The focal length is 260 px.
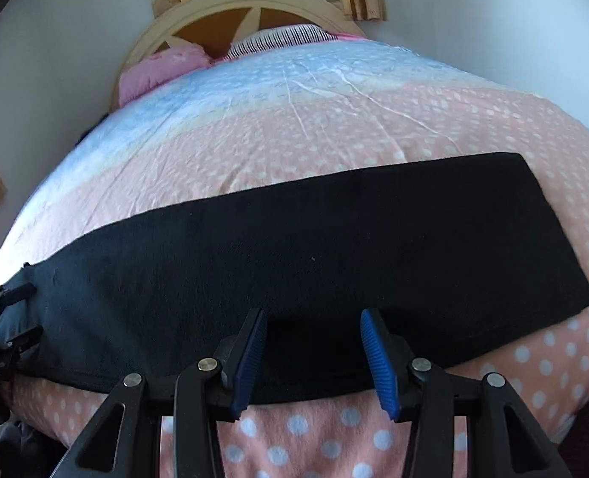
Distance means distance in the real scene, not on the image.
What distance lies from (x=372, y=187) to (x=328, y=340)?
0.305ft

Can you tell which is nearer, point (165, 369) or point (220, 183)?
point (165, 369)

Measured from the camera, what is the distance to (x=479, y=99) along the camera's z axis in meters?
0.272

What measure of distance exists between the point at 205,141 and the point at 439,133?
28.8 centimetres

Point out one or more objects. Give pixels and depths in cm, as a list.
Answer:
- bed (351, 133): 24.2 cm
- pants (308, 260): 13.4 cm

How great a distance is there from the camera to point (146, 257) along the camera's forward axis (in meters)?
0.164

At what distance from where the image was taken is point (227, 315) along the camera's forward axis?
125 millimetres

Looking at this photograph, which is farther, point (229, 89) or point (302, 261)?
point (229, 89)

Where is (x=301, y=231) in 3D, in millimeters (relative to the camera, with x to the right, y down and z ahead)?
(4, -4, 145)

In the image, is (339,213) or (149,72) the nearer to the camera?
(339,213)

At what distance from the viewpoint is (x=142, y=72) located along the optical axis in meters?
1.073

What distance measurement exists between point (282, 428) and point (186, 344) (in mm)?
64

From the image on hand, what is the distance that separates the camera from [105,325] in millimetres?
137

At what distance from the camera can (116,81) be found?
4.425 feet

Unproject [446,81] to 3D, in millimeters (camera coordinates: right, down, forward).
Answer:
(283, -305, 368)

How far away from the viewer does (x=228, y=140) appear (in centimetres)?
30.3

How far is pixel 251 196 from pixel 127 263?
10.7cm

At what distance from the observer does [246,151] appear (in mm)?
260
